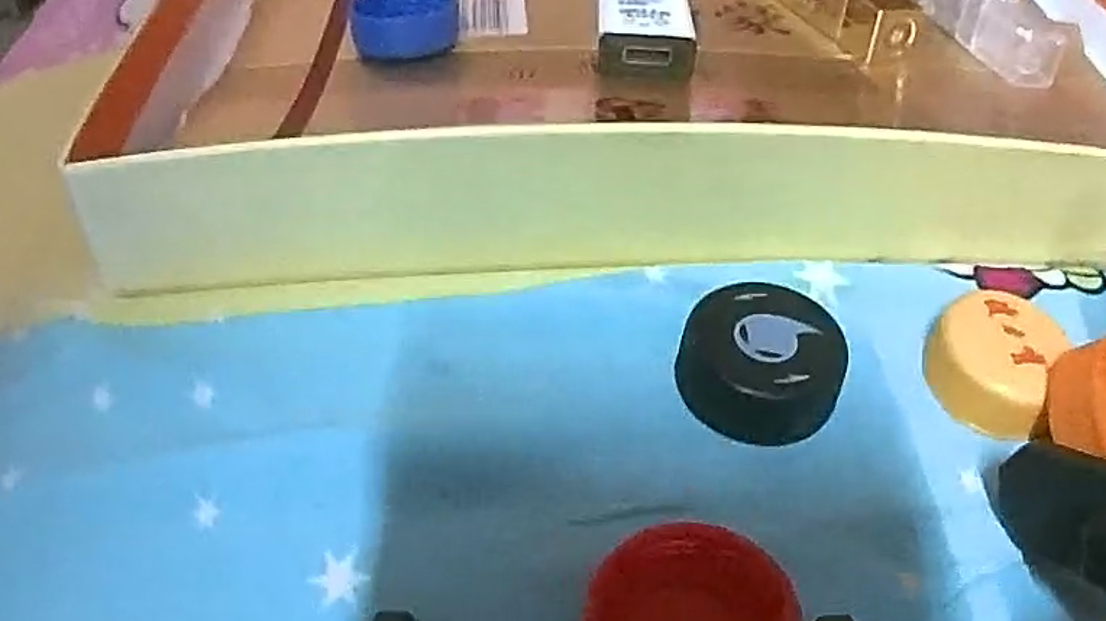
how far between the blue cap located at (400, 23) and the black cap located at (762, 356)
(in centimetres) Roughly is fine. Digits only.
=> 14
How about the black cap located at (762, 356), does it exceed 5cm across?
=> no
Range to the yellow cap located at (995, 349)? (in centimetres) Roughly is fine. Digits only.
=> 16
Work out which of the blue cap located at (400, 23) and the black cap located at (762, 356) is closer to the camera.
=> black cap
